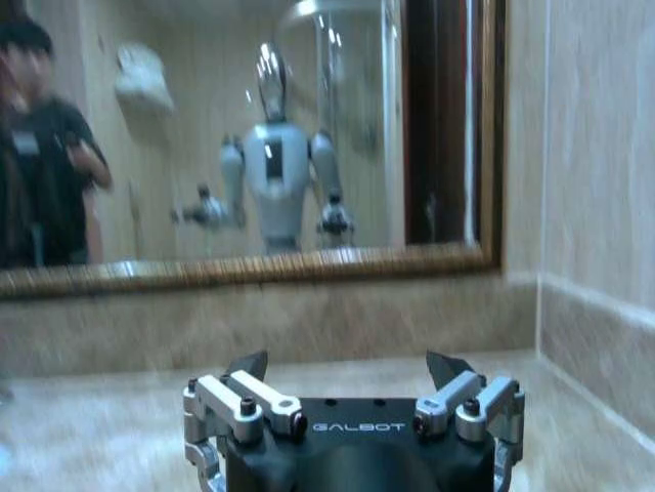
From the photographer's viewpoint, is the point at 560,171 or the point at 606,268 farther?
the point at 560,171

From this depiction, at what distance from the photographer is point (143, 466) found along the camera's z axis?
17.55 inches

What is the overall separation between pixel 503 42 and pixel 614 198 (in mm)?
275

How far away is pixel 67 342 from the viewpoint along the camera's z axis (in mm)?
682

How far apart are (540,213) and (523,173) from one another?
73 millimetres

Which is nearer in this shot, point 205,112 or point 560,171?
point 205,112

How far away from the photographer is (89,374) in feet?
2.263

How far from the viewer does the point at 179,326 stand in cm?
68.1

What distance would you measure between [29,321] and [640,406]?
1.078 meters

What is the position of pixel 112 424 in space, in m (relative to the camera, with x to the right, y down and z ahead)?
(-0.360, 0.210, 0.542)

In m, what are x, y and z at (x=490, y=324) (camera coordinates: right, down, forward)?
(0.326, 0.108, 0.680)

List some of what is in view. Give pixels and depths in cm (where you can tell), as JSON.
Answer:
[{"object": "mirror", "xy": [235, 134]}, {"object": "tiled side wall", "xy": [594, 185], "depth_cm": 55.8}, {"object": "marble worktop", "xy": [92, 431], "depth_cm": 53.0}]

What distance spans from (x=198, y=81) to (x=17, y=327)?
55.2cm

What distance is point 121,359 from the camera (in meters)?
0.685

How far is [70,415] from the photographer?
0.571 m

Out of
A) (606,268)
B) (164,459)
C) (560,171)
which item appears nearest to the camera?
(164,459)

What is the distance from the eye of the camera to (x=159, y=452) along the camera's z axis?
1.546 feet

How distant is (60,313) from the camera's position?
0.678 metres
